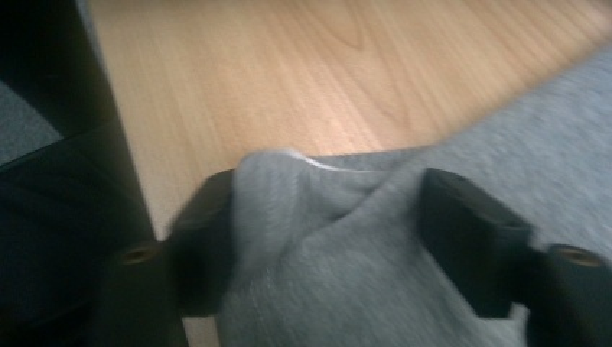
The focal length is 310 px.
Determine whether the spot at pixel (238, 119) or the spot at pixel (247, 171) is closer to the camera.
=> The nearer one is the spot at pixel (247, 171).
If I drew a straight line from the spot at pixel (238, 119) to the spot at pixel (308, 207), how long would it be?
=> Looks like 0.050 m.
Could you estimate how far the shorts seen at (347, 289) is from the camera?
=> The depth is 0.083 m.
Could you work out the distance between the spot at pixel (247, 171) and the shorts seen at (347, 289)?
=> They're about 0.043 m apart.
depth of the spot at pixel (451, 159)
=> Depth: 0.098 m.
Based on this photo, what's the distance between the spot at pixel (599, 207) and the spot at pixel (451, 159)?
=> Looks like 0.061 m.
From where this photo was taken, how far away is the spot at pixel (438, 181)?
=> It's about 0.084 m away.
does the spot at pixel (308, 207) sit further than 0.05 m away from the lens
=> Yes
